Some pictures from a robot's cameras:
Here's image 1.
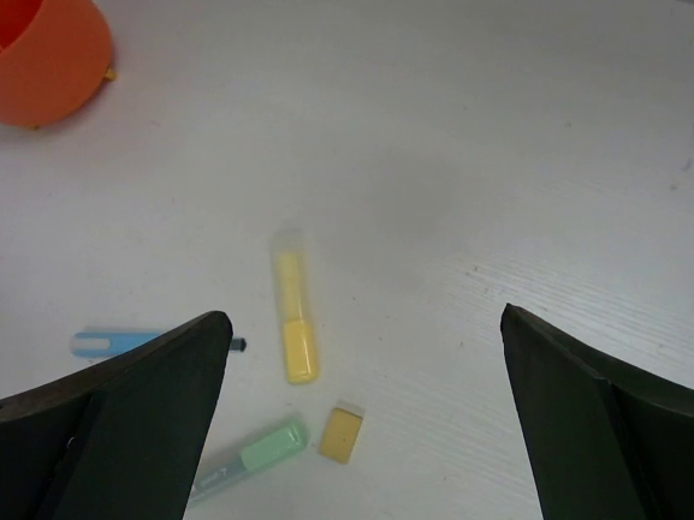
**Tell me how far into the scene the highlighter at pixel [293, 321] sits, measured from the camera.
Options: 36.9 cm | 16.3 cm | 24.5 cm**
36.9 cm

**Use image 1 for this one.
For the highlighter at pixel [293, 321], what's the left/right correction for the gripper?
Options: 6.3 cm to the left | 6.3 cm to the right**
6.3 cm to the left

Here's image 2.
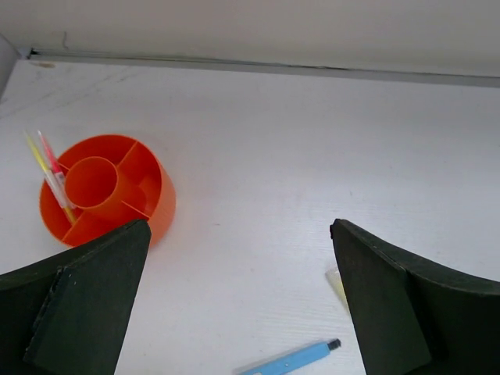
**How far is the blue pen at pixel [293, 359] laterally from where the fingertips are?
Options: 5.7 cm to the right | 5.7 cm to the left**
5.7 cm to the right

